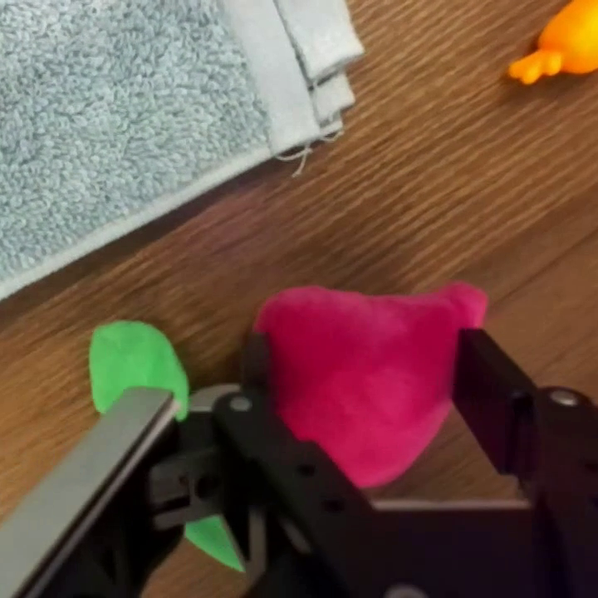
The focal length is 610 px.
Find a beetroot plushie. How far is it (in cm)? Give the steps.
Location: (360, 390)
Opposite edges: (370, 296), (375, 486)
Size in the image = sqrt((375 - 370)^2 + (486 - 296)^2) = 190 px
Real size ≈ 5.0 cm
Depth = focal length * real size / size in the image = 610 * 5.0 / 190 = 16.1 cm
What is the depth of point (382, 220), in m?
0.19
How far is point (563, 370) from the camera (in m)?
0.21
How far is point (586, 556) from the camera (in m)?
0.08
